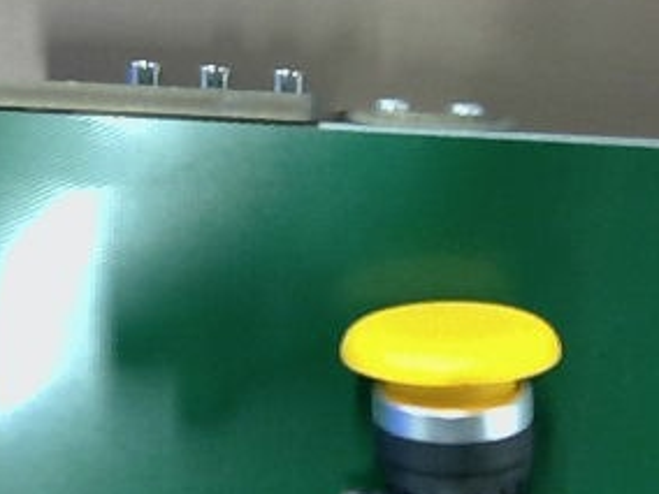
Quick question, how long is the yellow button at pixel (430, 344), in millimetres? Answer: around 43 mm
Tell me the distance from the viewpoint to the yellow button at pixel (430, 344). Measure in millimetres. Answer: Maybe 208 mm.
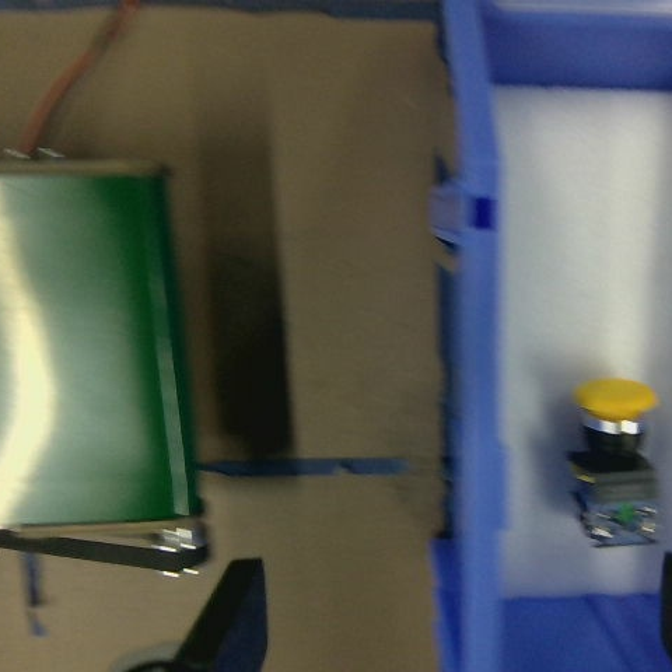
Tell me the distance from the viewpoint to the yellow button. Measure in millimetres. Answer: Maybe 337 mm.
